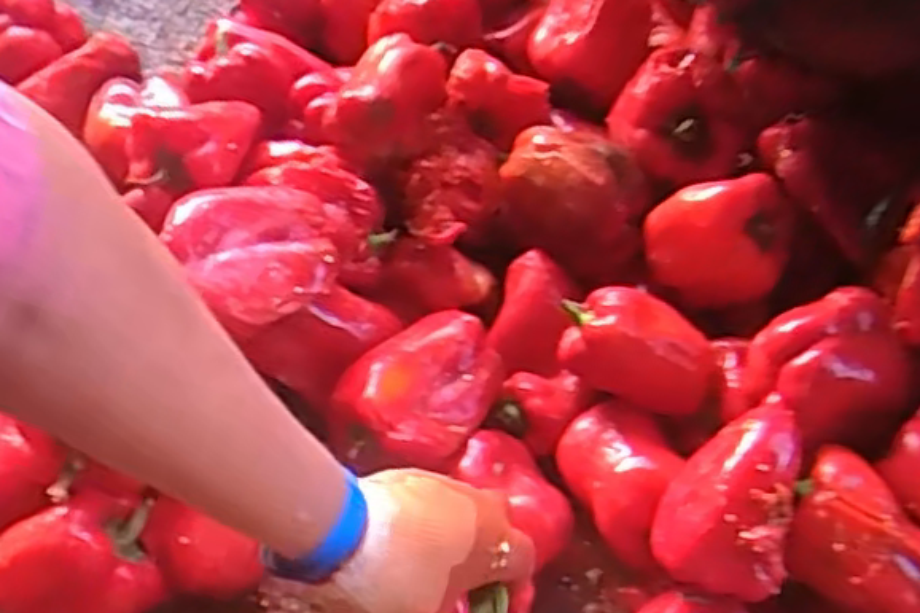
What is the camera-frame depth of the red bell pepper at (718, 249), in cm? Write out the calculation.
Edges: (642, 231), (793, 231)
Physical size across the line of sight ≈ 10.9 cm
Apparent size = 793 - 642 = 151 px
Focal length ≈ 960 px
Distance from the camera = focal length × physical size / apparent size = 960 × 10.9 / 151 = 69.3 cm
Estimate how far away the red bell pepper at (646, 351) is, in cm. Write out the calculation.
Edges: (562, 305), (715, 370)
Physical size across the line of sight ≈ 11.5 cm
Apparent size = √((715 - 562)² + (370 - 305)²) = 166 px
Distance from the camera = focal length × physical size / apparent size = 960 × 11.5 / 166 = 66.5 cm
